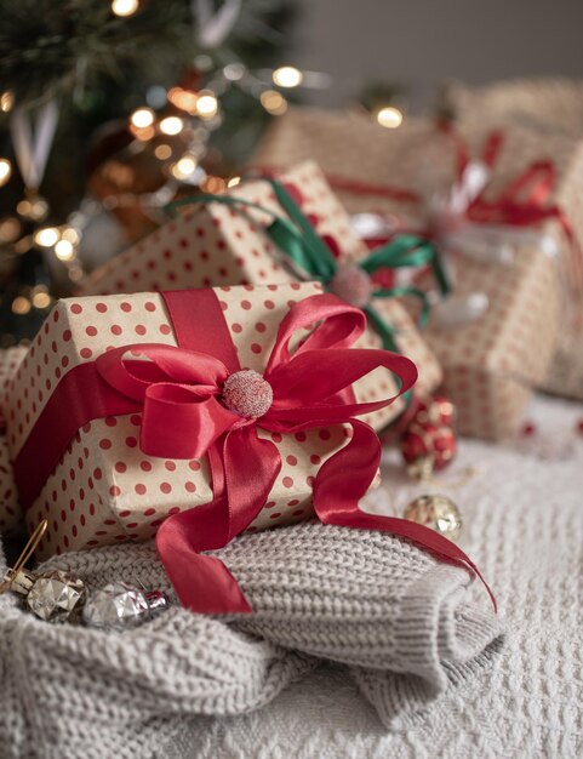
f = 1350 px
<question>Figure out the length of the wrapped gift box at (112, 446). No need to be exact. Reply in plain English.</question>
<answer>Tip to tip, the wrapped gift box at (112, 446) measures about 21cm.</answer>
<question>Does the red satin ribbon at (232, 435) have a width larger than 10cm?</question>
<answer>Yes.</answer>
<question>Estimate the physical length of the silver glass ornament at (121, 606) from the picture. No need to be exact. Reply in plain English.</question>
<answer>Tip to tip, the silver glass ornament at (121, 606) measures about 4cm.</answer>
